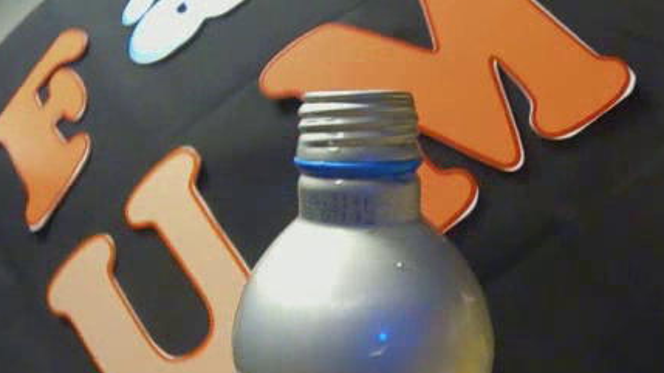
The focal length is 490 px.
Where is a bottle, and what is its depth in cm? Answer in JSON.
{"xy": [359, 330], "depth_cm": 8.9}
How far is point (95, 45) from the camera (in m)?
0.65
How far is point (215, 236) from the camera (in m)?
0.53
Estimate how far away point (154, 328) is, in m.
0.53
